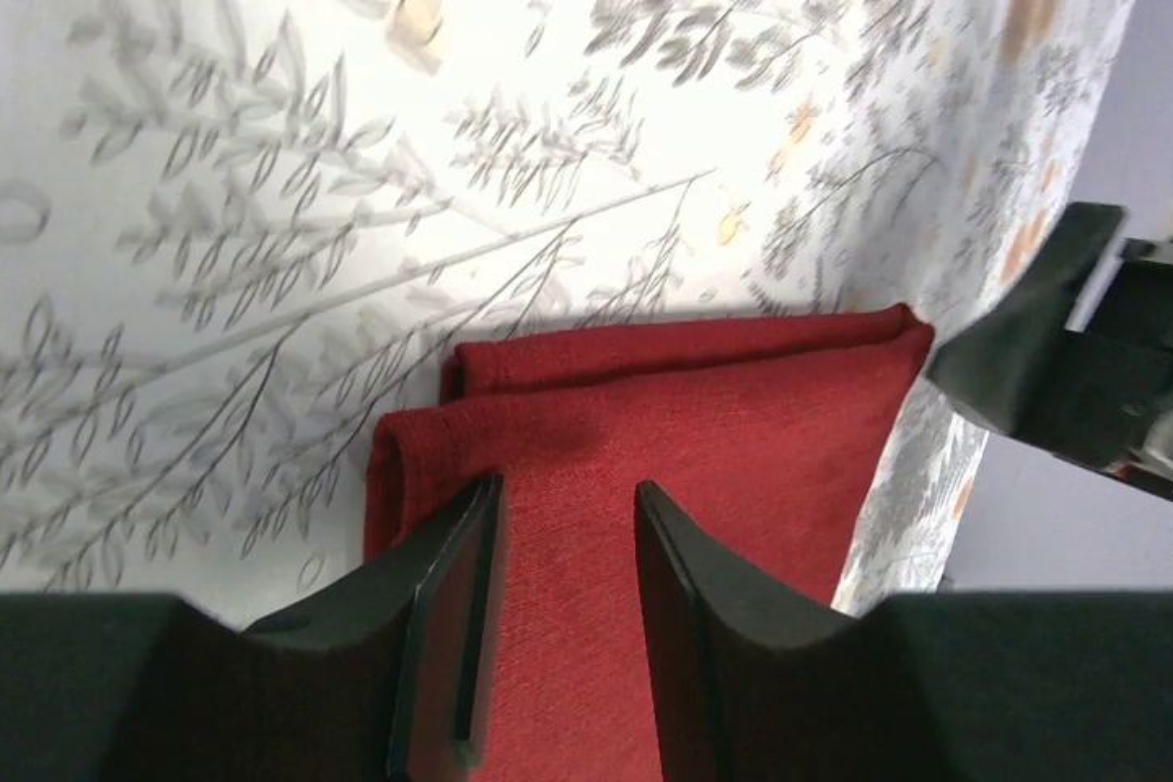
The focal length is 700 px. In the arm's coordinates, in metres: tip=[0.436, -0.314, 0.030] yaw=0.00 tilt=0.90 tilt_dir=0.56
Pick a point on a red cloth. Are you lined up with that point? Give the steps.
Red cloth: pixel (730, 408)
Where the gripper would land if lowered straight down: (546, 477)
Offset right in the image ≈ 0.066 m
Offset up in the image ≈ -0.004 m
Image right, in the arm's axes = (cos(yaw), sin(yaw)) = (cos(0.00), sin(0.00)) = (1.000, 0.000)
Image up, in the arm's axes = (-sin(yaw), cos(yaw)) = (0.000, 1.000)
Move = offset right · image right + offset up · image up = 0.066 · (1.000, 0.000) + (-0.004) · (0.000, 1.000) = (0.066, -0.004) m
Goal = tip + move = (0.436, -0.314) + (0.066, -0.004) = (0.502, -0.318) m
Distance to move = √(0.066² + (-0.004)²) = 0.066 m
Lined up (within 0.02 m)? 0.066 ≥ 0.02, so no
